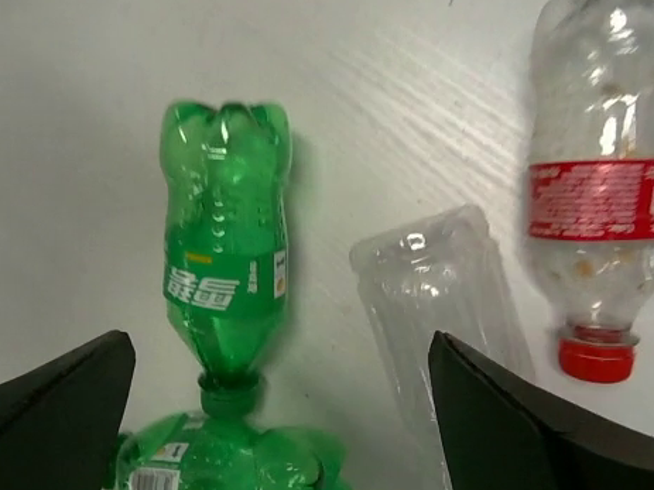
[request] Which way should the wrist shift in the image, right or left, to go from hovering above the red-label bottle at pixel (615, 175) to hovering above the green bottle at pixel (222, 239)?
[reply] left
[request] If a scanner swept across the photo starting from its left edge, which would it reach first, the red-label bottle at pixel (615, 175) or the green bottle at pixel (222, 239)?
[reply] the green bottle
